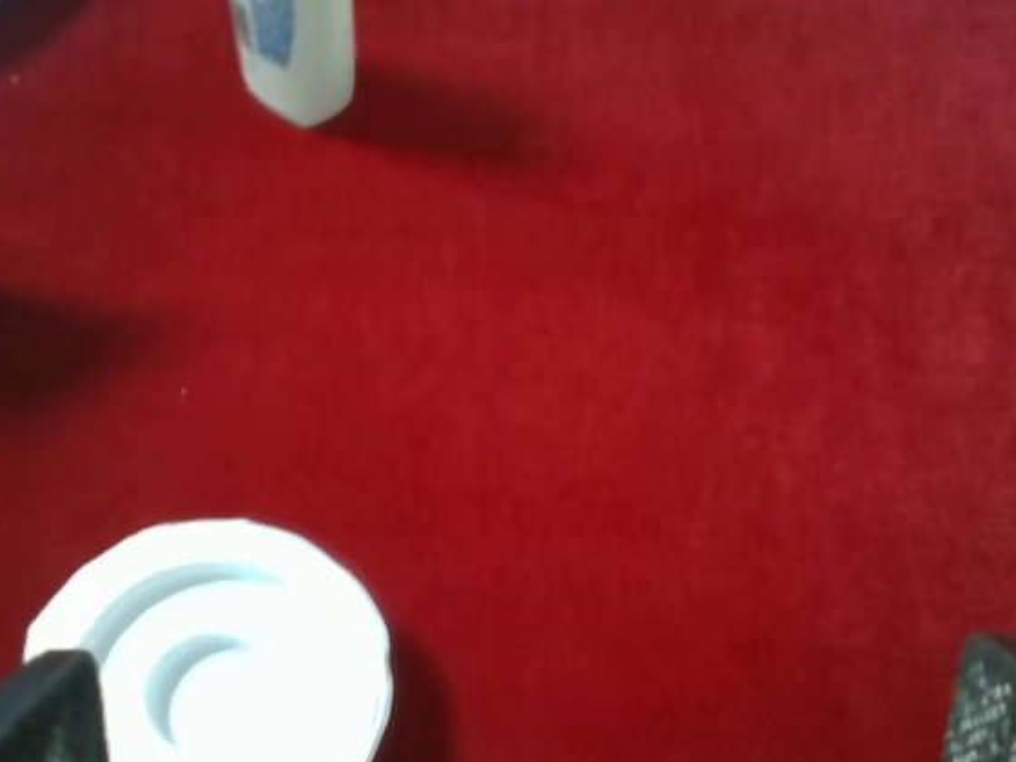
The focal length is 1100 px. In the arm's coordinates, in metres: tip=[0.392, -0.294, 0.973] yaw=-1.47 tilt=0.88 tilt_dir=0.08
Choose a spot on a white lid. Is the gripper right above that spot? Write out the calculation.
White lid: pixel (236, 643)
Going straight down, the gripper lands: below the image
Offset right in the image ≈ -0.070 m
Offset up in the image ≈ 0.071 m
Image right, in the arm's axes = (cos(yaw), sin(yaw)) = (cos(-1.47), sin(-1.47)) = (0.101, -0.995)
Image up, in the arm's axes = (-sin(yaw), cos(yaw)) = (0.995, 0.101)
Move = offset right × image right + offset up × image up = -0.070 × (0.101, -0.995) + 0.071 × (0.995, 0.101) = (0.064, 0.077) m
Goal = tip + move = (0.392, -0.294) + (0.064, 0.077) = (0.456, -0.217) m
Length of the move = √(0.064² + 0.077²) = 0.100 m
Lined up (within 0.02 m)? 0.100 ≥ 0.02, so no
